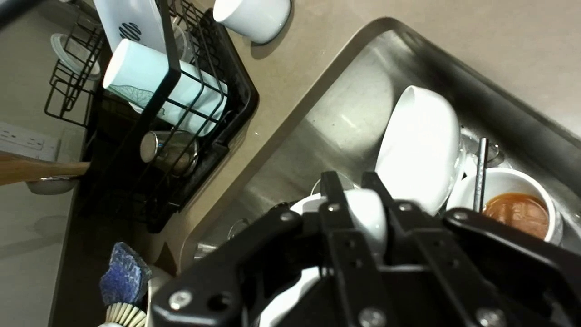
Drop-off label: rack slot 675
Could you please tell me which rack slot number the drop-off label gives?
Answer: The label gives rack slot 675.
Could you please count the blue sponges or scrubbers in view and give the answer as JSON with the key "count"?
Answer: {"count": 1}
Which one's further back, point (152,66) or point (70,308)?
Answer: point (70,308)
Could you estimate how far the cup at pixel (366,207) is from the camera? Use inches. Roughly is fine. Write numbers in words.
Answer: five inches
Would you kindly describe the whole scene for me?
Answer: A black gripper reaches over a metal sink that holds white dishes, one of them with something reddish-brown inside. Beside the sink is a light brown counter with a black wire dish rack holding a pale blue cup and other items. Some cleaning tools are visible at the lower left.
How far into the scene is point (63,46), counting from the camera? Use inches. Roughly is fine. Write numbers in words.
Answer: twenty-one inches
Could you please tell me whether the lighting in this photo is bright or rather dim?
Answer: The lighting is rather dim, with the gripper and the left side of the photo looking especially dark.
